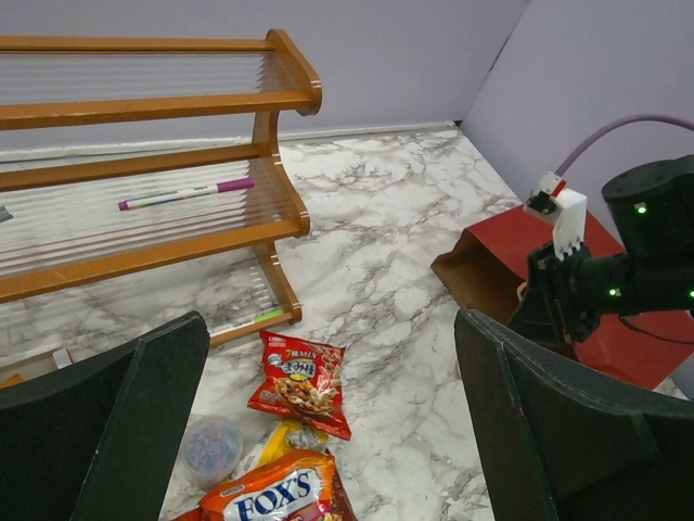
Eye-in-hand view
forward gap from the gripper tips along the tool axis to the red packet @ 298,384:
0.122 m
sideways move to the red packet @ 298,384:
left: 0.050 m
